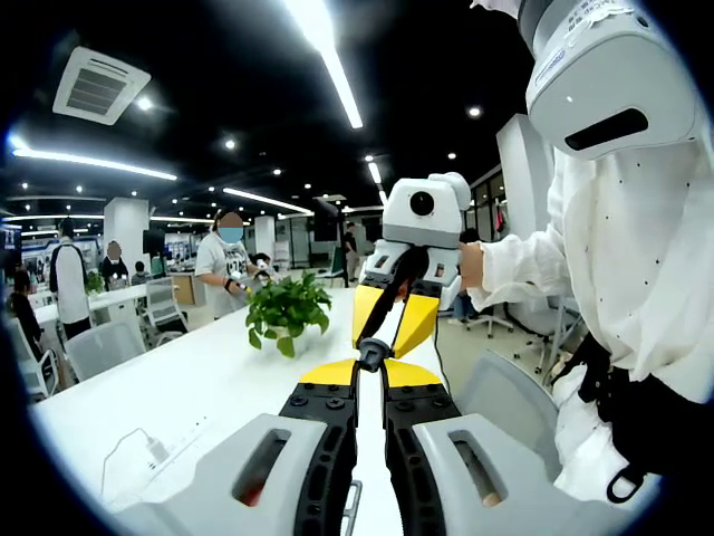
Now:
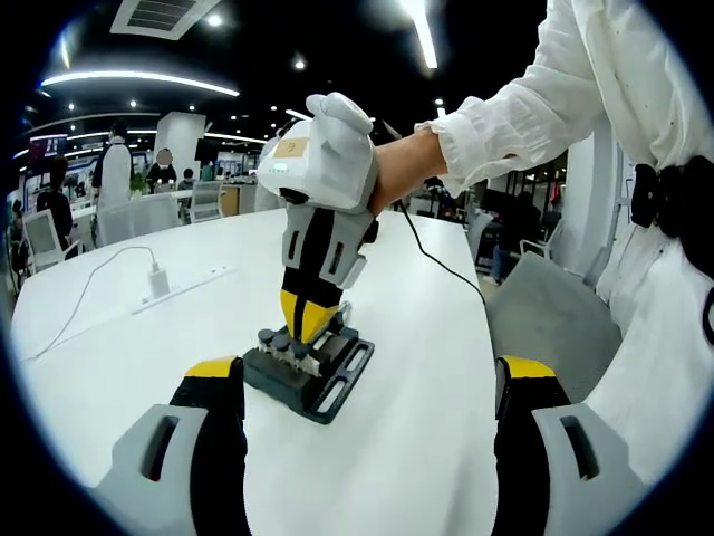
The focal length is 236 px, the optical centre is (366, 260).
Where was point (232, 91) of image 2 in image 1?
[170, 175]
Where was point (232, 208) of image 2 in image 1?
[188, 299]
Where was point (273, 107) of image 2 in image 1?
[211, 188]
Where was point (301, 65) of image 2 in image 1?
[232, 144]
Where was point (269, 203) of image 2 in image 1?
[223, 306]
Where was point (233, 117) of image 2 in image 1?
[175, 201]
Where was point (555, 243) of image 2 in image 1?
hidden
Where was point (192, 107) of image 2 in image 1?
[134, 193]
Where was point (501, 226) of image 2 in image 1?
hidden
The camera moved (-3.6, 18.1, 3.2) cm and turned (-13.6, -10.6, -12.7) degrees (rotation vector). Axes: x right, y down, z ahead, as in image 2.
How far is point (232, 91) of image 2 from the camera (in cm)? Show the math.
Same point in image 1: (170, 175)
Lens distortion: too large to triangulate
Depth by eye ≈ 321.6 cm
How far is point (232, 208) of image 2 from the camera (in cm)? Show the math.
Same point in image 1: (188, 299)
Lens distortion: too large to triangulate
Depth by eye ≈ 433.2 cm
